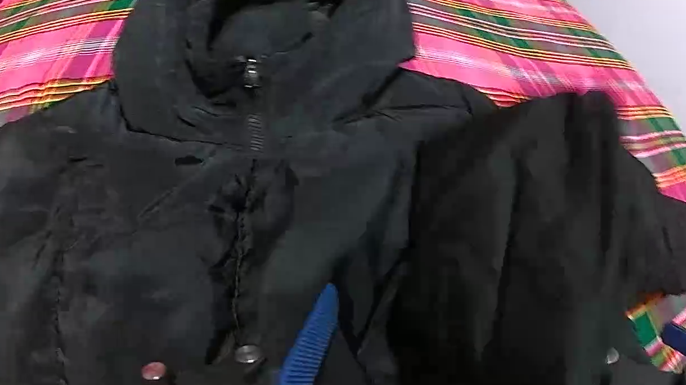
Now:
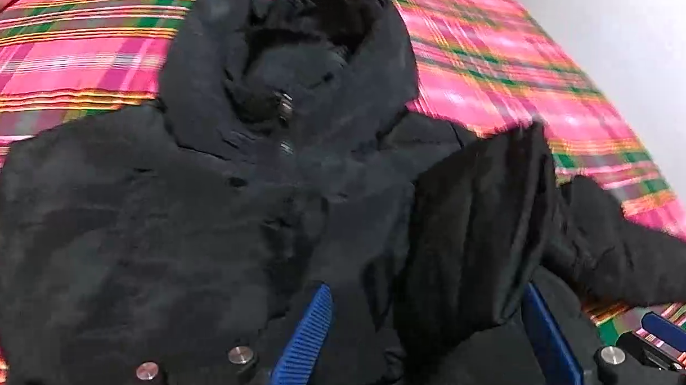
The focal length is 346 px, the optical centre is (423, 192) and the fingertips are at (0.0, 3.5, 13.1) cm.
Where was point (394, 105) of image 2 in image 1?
[386, 65]
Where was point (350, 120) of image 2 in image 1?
[333, 84]
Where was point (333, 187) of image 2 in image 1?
[308, 161]
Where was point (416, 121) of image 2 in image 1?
[413, 82]
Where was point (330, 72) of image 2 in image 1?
[309, 32]
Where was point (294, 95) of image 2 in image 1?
[264, 60]
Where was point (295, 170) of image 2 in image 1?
[265, 147]
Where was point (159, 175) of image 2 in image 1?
[98, 163]
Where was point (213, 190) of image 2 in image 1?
[158, 175]
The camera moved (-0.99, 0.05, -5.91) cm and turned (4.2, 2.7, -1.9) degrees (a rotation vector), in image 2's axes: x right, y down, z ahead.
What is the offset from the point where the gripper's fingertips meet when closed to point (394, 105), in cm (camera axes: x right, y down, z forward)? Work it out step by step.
In image 1: (386, 65)
Lens distortion: small
With the camera's turn undone = (386, 65) rotated by (-4.2, -2.7, 1.9) degrees = (374, 91)
Parallax in x = 374 - 394 = -20 px
Pixels from centre = 374 - 423 = -49 px
Depth = (focal length * move right - pixels from centre * move ahead) / parallax = (346 * (-0.99) - (-49) * (-5.91)) / (-20) = (-342.54 - 289.59) / (-20) = -632.13 / (-20) = 31.6 cm
Right of the camera: about -2.7 cm
Down from the camera: about -8.1 cm
Offset = (right, down, depth) - fingertips = (-2.7, -8.1, 31.6) - (0.0, 3.5, 13.1) = (-2.7, -11.6, 18.5) cm
Is that point where the fingertips would close? no
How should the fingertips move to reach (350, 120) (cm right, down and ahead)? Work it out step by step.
In image 1: (333, 84)
Lens distortion: too large to triangulate
Depth by eye: about 29.9 cm
Right of the camera: about -6.5 cm
Down from the camera: about -6.4 cm
Offset = (right, down, depth) - fingertips = (-6.5, -6.4, 29.9) - (0.0, 3.5, 13.1) = (-6.5, -9.9, 16.8) cm
Is that point where the fingertips would close? no
